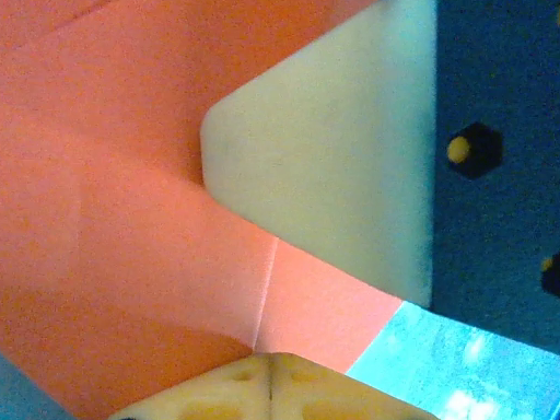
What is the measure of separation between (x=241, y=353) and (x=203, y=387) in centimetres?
1.5

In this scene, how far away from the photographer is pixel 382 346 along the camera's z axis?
124 mm

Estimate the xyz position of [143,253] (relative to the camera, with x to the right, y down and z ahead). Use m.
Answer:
(-0.022, 0.007, 0.069)

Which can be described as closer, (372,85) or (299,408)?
(372,85)

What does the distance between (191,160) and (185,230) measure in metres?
0.012

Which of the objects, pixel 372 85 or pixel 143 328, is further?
pixel 143 328

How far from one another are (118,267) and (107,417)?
0.026 m

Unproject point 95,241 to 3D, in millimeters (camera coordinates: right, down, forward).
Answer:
(-28, 5, 64)

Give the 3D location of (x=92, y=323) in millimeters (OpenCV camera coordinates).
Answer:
(-29, 18, 65)

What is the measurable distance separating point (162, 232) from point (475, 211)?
4.7 cm

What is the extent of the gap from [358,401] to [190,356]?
0.031m

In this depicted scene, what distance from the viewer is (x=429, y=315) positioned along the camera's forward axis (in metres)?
0.139

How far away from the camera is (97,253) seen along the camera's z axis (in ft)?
0.211

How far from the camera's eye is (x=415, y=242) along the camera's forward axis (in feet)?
0.158

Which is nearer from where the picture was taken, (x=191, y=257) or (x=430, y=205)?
(x=430, y=205)

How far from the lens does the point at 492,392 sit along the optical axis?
188 millimetres

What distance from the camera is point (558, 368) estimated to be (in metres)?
0.246

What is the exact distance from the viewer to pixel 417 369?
0.459 feet

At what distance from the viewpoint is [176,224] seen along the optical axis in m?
0.073

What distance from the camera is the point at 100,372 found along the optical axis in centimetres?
6.8
